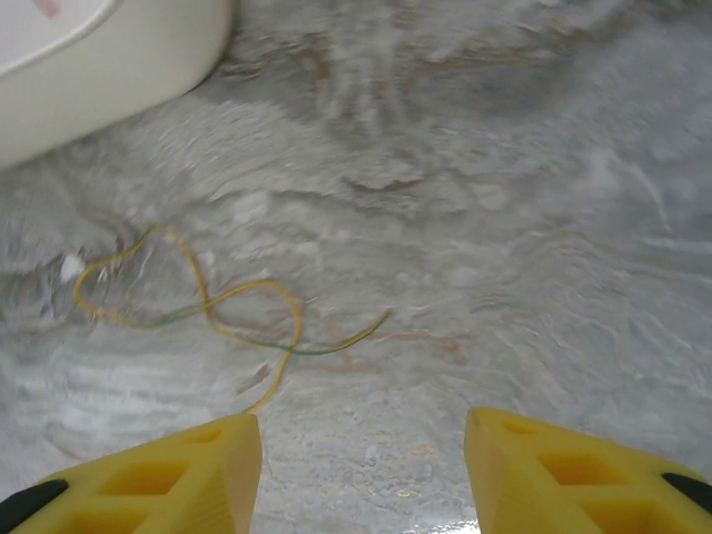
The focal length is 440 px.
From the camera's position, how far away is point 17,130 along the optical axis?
0.24m

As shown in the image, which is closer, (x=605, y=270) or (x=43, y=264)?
(x=605, y=270)

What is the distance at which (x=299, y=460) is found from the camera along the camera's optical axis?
21.4 cm

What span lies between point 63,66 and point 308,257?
0.14m

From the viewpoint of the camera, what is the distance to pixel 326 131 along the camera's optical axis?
0.23m

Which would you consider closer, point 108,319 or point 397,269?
point 397,269

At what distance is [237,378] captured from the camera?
0.23 m

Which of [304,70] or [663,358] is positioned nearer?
[663,358]

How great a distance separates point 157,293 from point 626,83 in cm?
25.8

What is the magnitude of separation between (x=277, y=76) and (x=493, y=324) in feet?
0.57

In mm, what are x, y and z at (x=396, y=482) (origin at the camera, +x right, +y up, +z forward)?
(18, -98, 198)

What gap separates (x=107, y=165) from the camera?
10.74 inches

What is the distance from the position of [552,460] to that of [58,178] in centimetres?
32.8

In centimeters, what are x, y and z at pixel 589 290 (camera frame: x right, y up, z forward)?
(9.7, -1.0, 18.0)

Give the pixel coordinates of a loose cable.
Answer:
[210, 306]

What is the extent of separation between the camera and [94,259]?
26.9cm

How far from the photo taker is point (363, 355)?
20.9 cm

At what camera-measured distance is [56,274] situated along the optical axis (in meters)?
0.28
